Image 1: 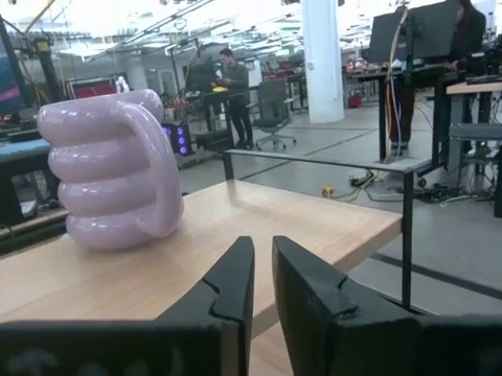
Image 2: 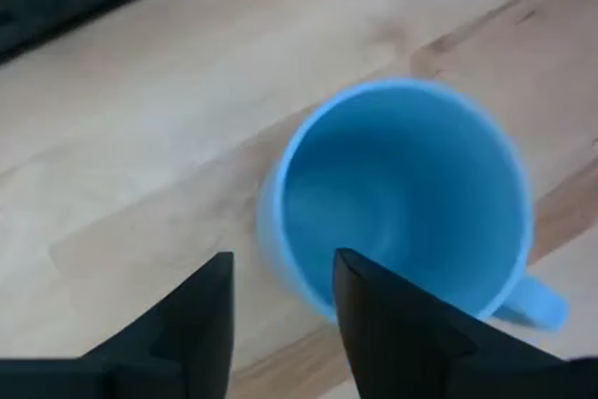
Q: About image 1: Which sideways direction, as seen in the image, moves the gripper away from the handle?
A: Right
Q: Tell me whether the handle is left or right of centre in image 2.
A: Right
